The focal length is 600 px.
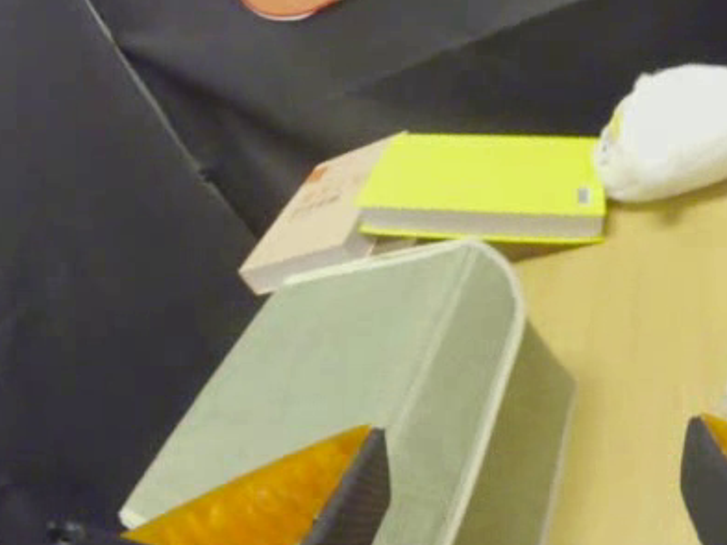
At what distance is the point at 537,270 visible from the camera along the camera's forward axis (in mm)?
573

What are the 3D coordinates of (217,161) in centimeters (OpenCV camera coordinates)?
(-28.0, -22.3, 107.5)

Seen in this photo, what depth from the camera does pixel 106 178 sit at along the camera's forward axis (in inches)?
37.88

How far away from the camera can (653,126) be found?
1.588 ft

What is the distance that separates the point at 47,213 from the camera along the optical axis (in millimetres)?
888

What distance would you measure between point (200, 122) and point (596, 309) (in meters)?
0.821

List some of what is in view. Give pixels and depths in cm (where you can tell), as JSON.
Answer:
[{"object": "yellow book", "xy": [492, 183], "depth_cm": 57.5}, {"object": "box", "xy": [348, 385]}, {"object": "white plush toy", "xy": [683, 130], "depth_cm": 46.4}]

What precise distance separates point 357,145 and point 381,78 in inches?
5.46

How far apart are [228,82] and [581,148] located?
0.624 metres

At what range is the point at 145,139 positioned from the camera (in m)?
1.014

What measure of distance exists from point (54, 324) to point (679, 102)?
0.946 metres

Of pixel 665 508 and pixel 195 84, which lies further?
pixel 195 84

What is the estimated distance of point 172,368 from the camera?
3.301 ft

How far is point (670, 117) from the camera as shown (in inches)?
18.54

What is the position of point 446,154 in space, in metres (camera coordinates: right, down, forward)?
(0.089, -0.147, 0.632)

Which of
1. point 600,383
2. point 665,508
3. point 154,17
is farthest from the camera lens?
point 154,17

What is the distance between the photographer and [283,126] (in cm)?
97.2

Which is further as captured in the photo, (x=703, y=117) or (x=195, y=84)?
(x=195, y=84)
